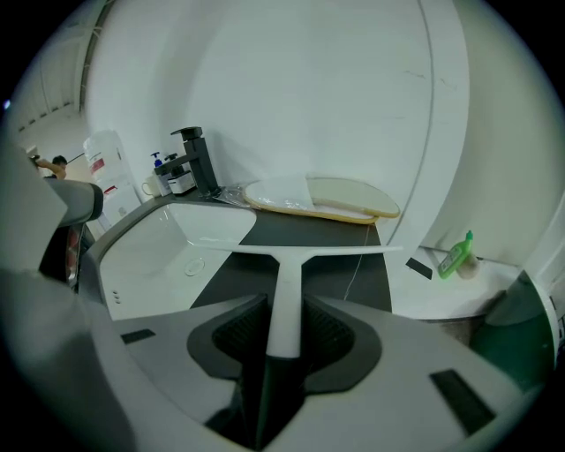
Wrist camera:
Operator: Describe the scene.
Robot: A wide, round-edged view looks past a gripper holding a white T-shaped tool towards a dark counter with a white sink and a black faucet. Rounded, mirror-like panels lean against the white wall at the back. More items sit to the sides, including bottles near the faucet and a green bottle on the right.
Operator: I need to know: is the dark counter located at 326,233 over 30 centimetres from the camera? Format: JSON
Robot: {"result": false}
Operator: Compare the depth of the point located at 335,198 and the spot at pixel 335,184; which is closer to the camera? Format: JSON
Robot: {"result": "point located at 335,198"}
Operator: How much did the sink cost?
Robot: The photo can't tell me that.
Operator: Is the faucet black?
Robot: Yes, it's black.
